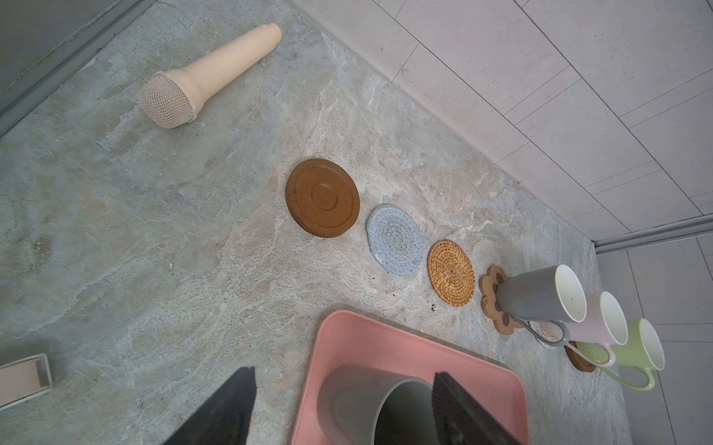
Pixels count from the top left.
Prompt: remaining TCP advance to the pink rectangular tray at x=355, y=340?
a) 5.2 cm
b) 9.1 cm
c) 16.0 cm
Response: c

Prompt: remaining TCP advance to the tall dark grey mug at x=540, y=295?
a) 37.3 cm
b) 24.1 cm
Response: b

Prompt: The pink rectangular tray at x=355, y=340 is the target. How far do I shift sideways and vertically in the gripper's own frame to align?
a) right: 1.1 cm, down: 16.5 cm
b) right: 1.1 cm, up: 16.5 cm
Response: a

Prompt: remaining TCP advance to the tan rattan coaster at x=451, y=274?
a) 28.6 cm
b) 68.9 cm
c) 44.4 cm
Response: a

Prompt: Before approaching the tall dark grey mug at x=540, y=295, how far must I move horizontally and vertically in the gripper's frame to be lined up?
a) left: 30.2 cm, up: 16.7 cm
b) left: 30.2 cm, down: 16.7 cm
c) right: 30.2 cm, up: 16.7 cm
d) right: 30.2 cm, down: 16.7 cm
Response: d

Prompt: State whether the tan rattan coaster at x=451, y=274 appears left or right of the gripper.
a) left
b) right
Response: b

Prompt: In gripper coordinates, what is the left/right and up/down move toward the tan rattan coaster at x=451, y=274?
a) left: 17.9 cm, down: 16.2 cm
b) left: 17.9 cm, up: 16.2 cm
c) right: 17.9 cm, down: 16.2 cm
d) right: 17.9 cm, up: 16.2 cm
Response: c

